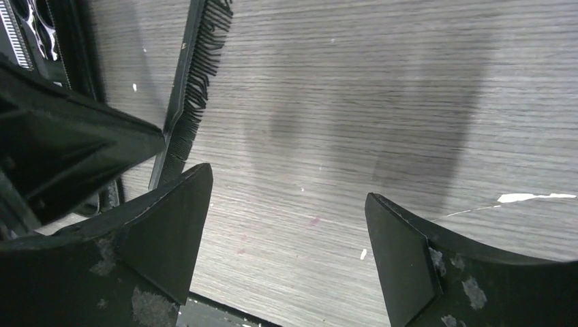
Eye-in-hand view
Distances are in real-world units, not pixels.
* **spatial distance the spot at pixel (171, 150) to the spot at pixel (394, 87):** 15.4 centimetres
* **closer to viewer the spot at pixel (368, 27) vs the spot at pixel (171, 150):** the spot at pixel (368, 27)
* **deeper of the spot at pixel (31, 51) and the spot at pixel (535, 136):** the spot at pixel (31, 51)
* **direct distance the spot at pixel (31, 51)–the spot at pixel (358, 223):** 26.8 centimetres
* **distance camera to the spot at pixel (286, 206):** 18.9 centimetres
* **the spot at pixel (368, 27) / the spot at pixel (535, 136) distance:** 8.3 centimetres
